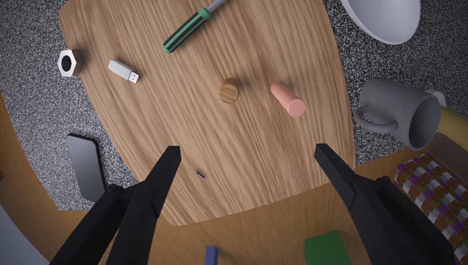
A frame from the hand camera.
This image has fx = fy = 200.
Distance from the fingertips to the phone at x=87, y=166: 33 cm.
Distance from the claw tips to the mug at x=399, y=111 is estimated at 18 cm.
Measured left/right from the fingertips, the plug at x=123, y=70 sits 15 cm left.
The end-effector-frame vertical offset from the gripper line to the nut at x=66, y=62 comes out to 7 cm up.
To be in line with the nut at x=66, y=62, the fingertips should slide 26 cm left.
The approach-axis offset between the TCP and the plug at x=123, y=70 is 14 cm.
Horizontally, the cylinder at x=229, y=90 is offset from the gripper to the left.
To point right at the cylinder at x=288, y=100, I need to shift 4 cm right and 2 cm up.
